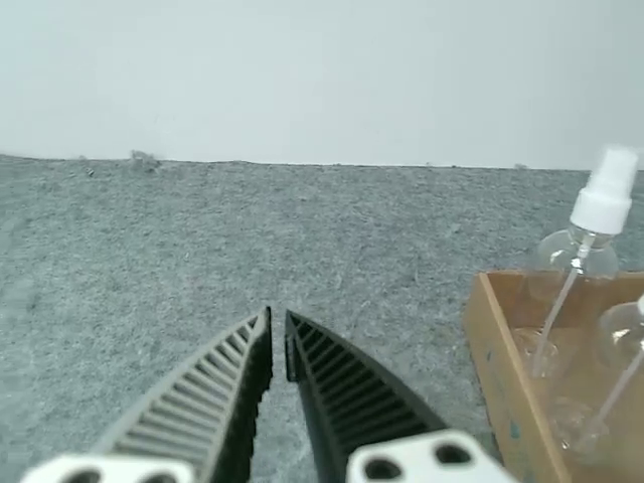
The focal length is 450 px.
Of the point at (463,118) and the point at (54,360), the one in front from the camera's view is the point at (54,360).
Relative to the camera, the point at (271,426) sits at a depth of 24.1 cm.
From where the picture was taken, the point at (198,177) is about 44.3 cm away.
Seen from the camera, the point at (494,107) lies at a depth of 46.5 cm.
